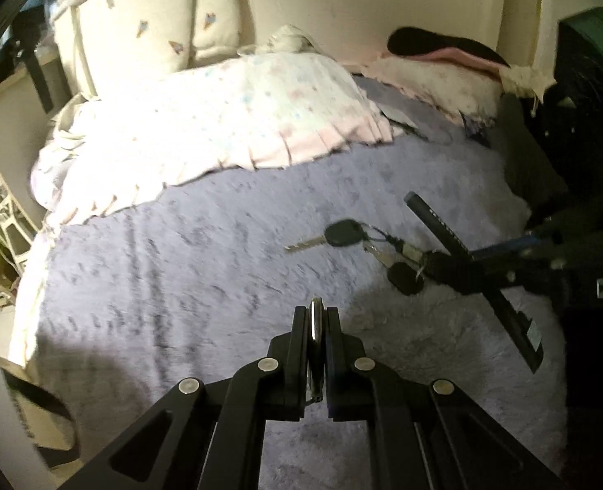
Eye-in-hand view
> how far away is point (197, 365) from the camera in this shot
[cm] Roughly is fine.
19
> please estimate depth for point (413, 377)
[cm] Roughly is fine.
17
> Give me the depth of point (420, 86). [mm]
460
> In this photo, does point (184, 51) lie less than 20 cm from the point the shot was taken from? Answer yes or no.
No.
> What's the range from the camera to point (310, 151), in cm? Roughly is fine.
34
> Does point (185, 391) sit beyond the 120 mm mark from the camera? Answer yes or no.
No.
